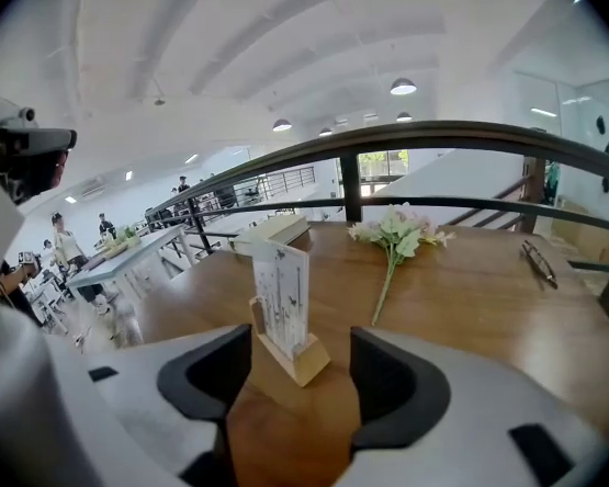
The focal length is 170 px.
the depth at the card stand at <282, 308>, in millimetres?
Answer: 159 millimeters, roughly.
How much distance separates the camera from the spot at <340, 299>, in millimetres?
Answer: Looks like 243 millimeters.
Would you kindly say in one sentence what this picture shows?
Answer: A gripper's two jaws reach over a brown table holding a small upright card in a wooden base, a sprig of flowers and a dark pen-like object, with a railing and a bright room with people behind.
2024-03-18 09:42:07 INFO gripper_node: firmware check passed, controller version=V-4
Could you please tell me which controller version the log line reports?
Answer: The log line reports controller version V-4.
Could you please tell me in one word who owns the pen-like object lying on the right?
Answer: Unknown
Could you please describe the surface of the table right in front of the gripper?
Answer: It is a smooth brown surface with a wood-like look and a slight shine.
